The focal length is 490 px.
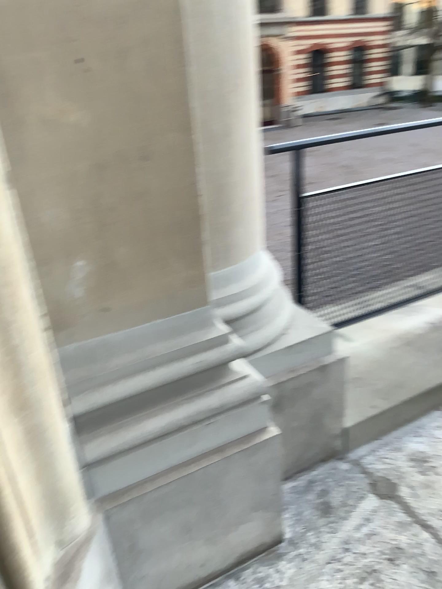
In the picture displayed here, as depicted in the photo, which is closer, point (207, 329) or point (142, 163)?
point (142, 163)

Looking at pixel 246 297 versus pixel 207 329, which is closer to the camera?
pixel 207 329

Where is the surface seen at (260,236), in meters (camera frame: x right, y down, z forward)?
(0.13, -0.17, 1.59)

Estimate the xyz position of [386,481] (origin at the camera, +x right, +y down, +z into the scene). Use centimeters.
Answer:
(63, 73, 185)

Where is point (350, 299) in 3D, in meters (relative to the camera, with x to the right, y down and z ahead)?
(0.60, 0.05, 2.26)

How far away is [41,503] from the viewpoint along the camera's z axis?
1.02 meters

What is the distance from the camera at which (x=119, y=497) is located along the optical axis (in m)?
1.27

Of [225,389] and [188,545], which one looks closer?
[225,389]

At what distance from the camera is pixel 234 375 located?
1386mm

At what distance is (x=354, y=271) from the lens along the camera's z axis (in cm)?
220

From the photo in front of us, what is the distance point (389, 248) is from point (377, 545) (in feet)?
4.06

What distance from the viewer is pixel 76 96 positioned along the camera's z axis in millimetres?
1014

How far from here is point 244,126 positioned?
1420 mm

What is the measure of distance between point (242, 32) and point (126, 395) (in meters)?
1.01

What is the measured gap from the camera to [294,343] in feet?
5.51

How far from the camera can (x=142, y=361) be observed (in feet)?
4.18

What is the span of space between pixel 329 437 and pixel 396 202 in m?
1.07

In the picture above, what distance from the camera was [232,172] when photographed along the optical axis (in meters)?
1.46

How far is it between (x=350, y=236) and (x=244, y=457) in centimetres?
112

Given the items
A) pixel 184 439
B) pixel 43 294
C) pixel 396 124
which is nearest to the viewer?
pixel 43 294

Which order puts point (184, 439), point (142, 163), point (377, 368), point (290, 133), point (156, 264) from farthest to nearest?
point (377, 368), point (290, 133), point (184, 439), point (156, 264), point (142, 163)

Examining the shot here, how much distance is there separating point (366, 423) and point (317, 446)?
24 centimetres

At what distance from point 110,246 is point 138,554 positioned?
34.4 inches
